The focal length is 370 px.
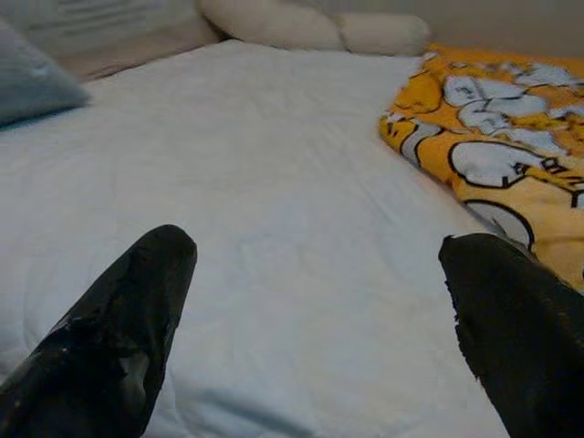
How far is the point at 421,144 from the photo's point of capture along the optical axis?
0.525 m

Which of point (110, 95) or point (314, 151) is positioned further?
point (110, 95)

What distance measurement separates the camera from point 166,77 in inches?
37.23

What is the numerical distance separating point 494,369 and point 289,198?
398 millimetres

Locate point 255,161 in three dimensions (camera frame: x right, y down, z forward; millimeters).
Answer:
(-53, -81, 556)

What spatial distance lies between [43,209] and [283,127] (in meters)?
0.393

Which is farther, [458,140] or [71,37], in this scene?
[71,37]

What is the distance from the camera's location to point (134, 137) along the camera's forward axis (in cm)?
63.7

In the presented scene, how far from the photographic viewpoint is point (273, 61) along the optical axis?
3.523 feet

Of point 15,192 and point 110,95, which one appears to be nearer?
point 15,192

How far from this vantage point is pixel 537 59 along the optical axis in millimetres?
990

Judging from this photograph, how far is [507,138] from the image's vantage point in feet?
1.901

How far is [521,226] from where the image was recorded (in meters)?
0.367

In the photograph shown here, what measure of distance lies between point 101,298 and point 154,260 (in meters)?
0.016

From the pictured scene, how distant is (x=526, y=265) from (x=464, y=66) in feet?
3.418

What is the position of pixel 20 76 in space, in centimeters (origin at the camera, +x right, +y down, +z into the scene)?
(-45.2, -23.4, 61.8)

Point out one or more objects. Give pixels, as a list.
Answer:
- blanket (493, 136)

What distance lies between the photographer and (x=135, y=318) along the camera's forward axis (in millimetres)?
67
